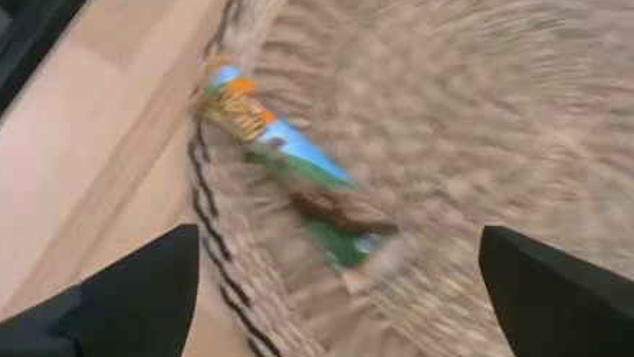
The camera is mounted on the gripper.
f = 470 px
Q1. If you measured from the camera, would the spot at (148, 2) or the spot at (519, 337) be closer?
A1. The spot at (519, 337), I think.

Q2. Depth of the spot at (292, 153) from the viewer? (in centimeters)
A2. 24.0 cm or so.

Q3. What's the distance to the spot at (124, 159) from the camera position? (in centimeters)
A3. Depth: 25.1 cm.

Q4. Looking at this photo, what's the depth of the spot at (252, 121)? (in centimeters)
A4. Its depth is about 24.8 cm.

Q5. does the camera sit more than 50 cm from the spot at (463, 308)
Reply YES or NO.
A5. NO.

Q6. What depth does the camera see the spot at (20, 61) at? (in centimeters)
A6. 25.8 cm, roughly.

